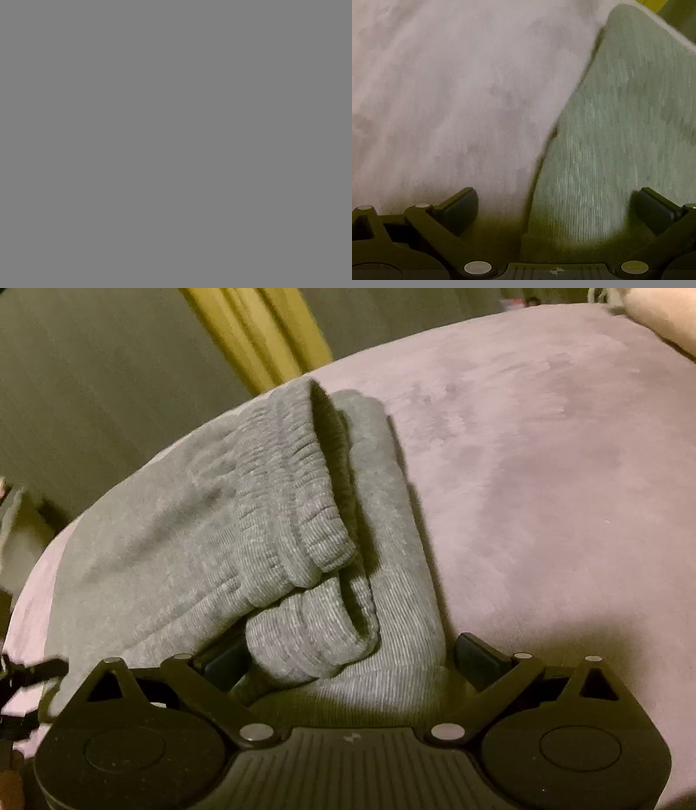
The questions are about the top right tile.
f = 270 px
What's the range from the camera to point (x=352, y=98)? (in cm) Approx. 15.7 cm
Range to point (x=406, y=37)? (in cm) Approx. 19.6 cm
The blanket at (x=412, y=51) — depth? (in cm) Approx. 19.3 cm
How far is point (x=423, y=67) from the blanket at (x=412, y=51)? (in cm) Approx. 2.1 cm
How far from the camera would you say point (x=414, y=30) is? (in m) Approx. 0.202 m
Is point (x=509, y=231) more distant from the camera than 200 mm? No
